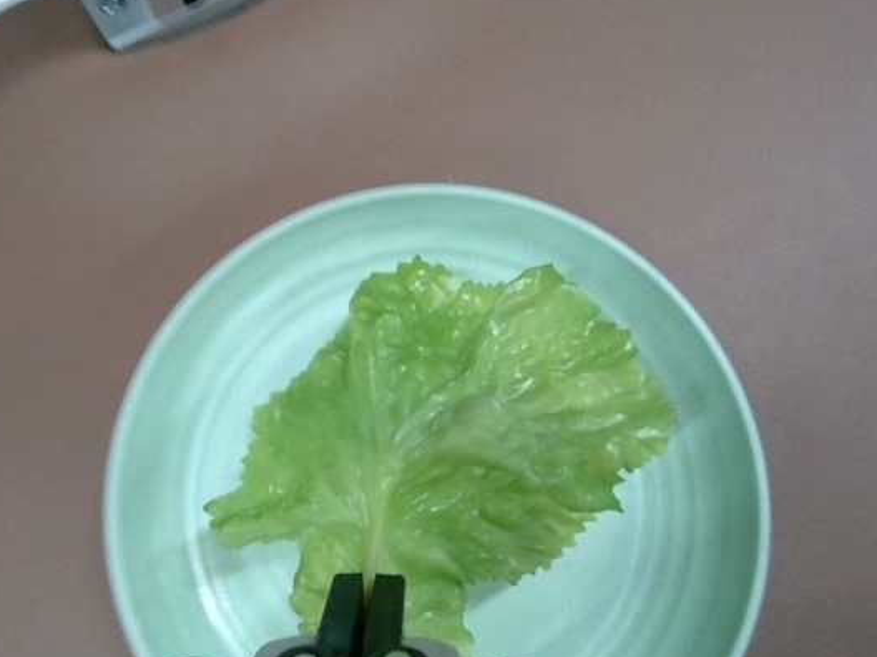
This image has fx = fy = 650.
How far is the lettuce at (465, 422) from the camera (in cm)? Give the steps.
Real span ~ 12.8 cm
Edge pixels: (298, 620), (579, 290)
Span in the image = sqrt((579 - 298)**2 + (620 - 290)**2) = 433 px
Depth = focal length * real span / span in the image = 650 * 12.8 / 433 = 19.2 cm
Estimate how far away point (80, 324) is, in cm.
23.3
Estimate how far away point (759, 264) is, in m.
0.240
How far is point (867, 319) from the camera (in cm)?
23.4
